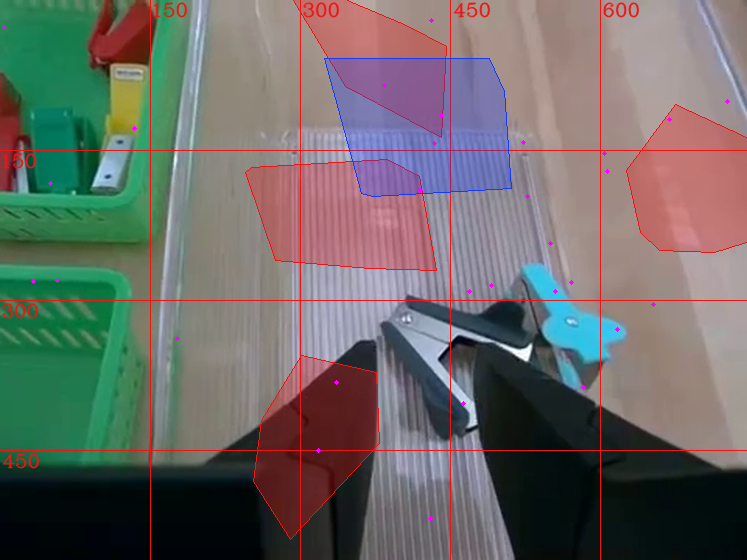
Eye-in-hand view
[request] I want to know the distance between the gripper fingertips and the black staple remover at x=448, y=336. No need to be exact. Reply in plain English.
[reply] Around 9 cm, I'd say.
